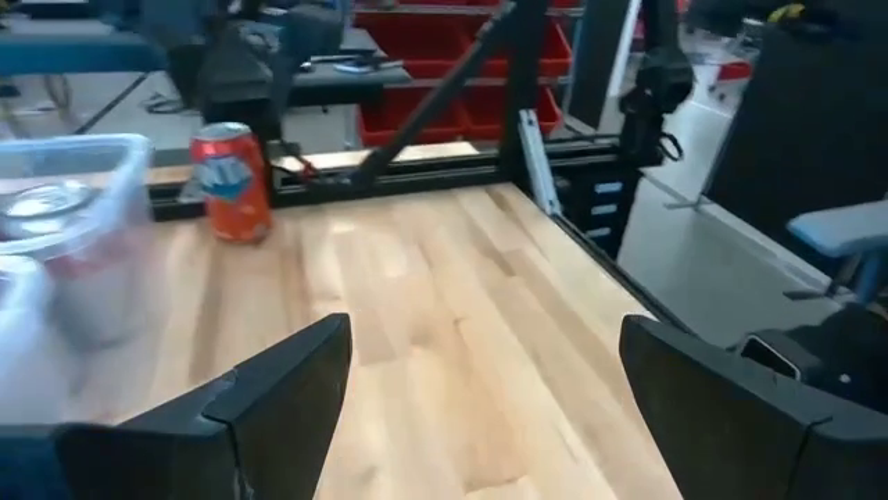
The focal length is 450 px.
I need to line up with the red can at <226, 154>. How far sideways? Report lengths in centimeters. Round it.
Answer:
left: 23 centimeters
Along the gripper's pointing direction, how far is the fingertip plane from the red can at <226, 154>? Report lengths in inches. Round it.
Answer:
about 14 inches
